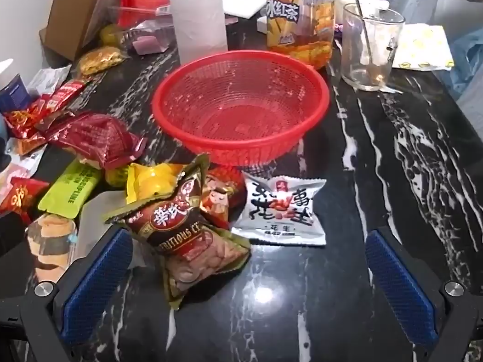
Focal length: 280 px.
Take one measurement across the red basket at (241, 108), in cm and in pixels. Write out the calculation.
True size ≈ 16.9 cm
Edges: (151, 108), (327, 108)
Apparent size = 327 - 151 = 176 px
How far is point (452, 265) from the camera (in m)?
0.185
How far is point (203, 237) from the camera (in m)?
0.173
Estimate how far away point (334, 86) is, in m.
0.385
